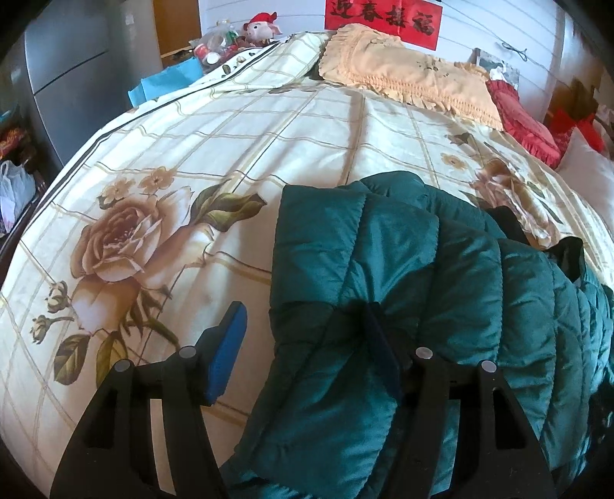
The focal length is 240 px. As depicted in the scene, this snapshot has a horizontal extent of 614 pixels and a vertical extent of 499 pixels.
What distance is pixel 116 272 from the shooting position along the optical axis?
16.5 centimetres

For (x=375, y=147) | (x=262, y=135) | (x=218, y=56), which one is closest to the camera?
(x=375, y=147)

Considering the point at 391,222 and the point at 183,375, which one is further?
the point at 391,222

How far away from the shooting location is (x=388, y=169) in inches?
9.39

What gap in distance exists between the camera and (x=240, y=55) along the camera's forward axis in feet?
1.860

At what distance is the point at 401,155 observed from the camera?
264 mm

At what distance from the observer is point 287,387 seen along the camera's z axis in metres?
0.092

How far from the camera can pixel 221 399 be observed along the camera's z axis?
11.5cm

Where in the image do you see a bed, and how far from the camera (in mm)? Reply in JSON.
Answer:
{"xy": [268, 126], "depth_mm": 307}

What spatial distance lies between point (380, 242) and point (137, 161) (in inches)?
13.91

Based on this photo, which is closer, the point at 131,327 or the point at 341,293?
the point at 341,293

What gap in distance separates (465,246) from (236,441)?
0.171 m

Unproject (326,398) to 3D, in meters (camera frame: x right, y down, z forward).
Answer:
(0.010, 0.063, 0.088)

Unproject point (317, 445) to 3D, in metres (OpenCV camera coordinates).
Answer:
(0.006, 0.082, 0.075)

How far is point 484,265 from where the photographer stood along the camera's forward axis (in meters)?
0.101

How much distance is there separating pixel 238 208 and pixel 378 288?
142mm

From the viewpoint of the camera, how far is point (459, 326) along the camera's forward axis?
0.091 metres

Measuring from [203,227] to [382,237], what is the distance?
0.145 metres

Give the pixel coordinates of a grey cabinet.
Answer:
(65, 76)
